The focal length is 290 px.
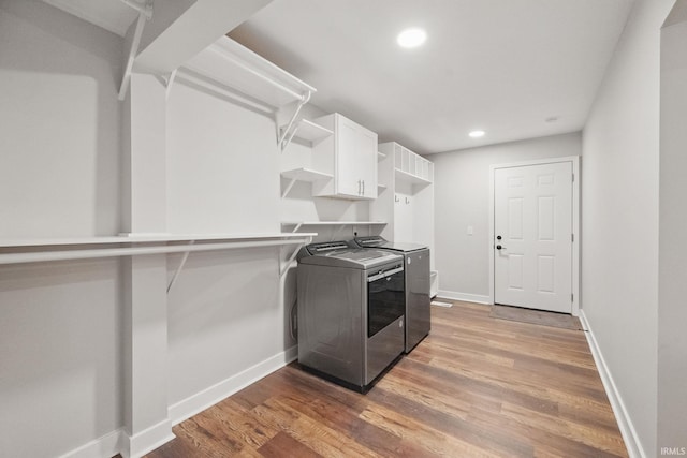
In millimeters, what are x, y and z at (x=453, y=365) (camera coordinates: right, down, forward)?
(943, 1169, 2477)

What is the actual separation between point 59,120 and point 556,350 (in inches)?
157

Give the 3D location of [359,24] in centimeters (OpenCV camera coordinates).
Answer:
(9, -121, 171)

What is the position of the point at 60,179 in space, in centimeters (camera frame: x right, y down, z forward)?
(-132, -23, 135)

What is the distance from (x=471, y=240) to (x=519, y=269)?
0.75 m

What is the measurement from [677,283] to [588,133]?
8.79 feet

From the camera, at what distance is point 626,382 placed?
1.66 meters

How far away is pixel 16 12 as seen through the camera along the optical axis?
4.04ft

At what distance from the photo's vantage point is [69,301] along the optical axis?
53.6 inches

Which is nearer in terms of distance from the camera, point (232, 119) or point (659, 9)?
point (659, 9)

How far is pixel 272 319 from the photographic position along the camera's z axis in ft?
7.75

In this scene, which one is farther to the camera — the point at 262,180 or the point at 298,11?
the point at 262,180

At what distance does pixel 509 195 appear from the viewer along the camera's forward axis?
418 cm

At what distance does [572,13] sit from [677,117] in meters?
0.92

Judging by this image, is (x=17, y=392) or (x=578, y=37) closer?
(x=17, y=392)

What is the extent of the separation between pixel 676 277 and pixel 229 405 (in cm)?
243

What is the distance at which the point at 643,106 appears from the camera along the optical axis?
4.49ft

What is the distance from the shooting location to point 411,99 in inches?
107

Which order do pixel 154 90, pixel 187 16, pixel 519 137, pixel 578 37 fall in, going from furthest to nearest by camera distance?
pixel 519 137 > pixel 578 37 > pixel 154 90 > pixel 187 16

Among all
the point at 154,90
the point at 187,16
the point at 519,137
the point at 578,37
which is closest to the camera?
the point at 187,16

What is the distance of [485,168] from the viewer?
14.3ft

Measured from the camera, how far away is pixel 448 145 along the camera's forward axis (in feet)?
14.2

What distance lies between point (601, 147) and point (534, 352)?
189 centimetres
